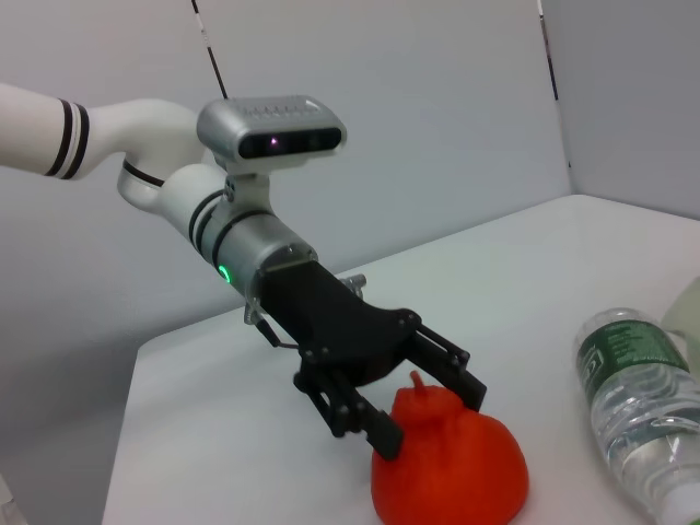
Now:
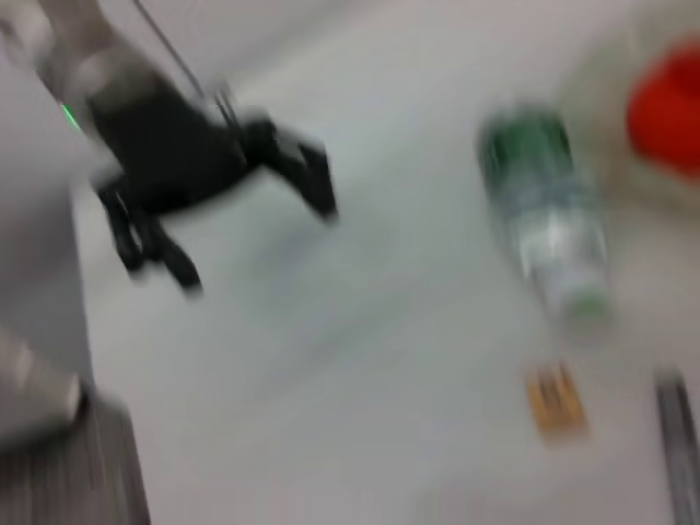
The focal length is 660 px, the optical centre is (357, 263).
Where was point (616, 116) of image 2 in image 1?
out of view
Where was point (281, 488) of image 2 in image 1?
out of view
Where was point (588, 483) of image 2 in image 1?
out of view
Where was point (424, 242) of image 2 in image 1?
hidden
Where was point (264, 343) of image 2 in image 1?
[301, 497]
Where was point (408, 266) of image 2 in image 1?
hidden
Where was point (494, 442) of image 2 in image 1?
out of view
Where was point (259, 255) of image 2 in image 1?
[313, 411]
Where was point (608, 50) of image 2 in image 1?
out of view
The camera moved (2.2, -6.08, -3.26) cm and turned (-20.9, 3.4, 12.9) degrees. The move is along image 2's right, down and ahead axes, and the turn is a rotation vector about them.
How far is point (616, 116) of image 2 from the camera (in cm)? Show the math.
Same point in image 1: out of view, so can't triangulate
Depth ≈ 43.3 cm
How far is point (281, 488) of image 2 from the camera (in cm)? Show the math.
Same point in image 1: out of view, so can't triangulate
Depth ≈ 37.3 cm
